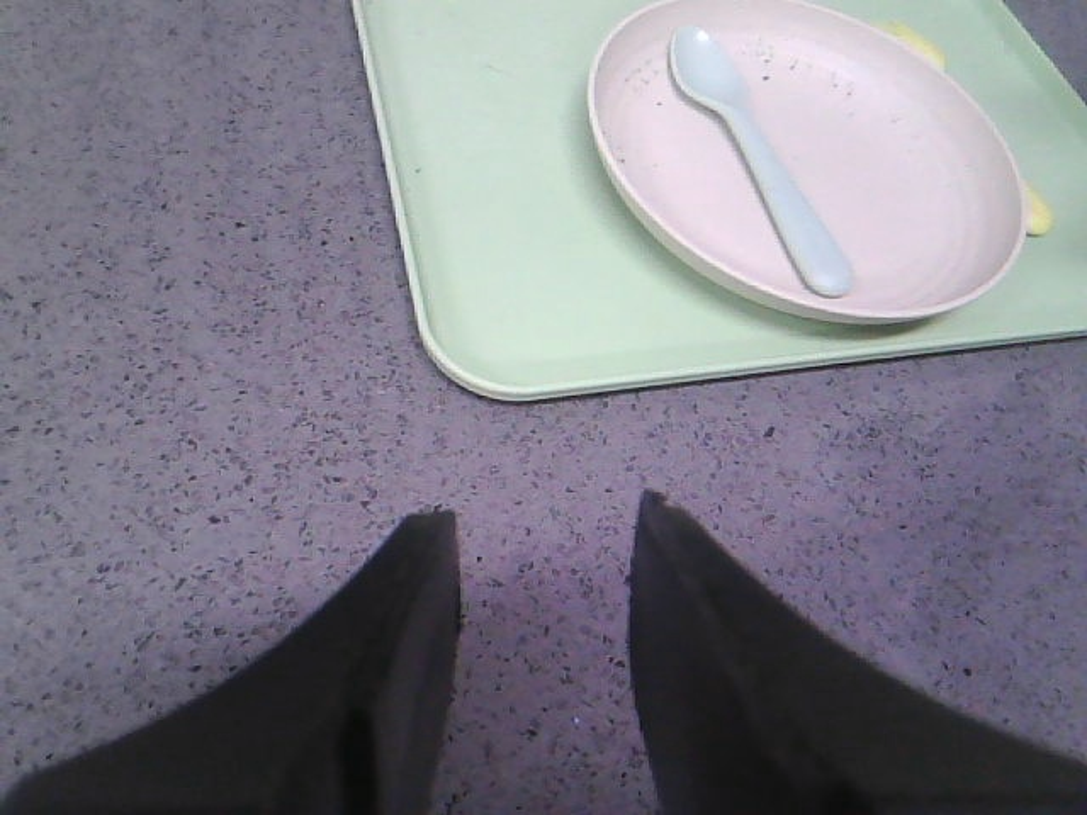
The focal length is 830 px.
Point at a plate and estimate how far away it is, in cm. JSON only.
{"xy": [895, 157], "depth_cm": 40.3}
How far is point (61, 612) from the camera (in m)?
0.232
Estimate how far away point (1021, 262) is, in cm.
38.6
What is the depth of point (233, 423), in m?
0.272
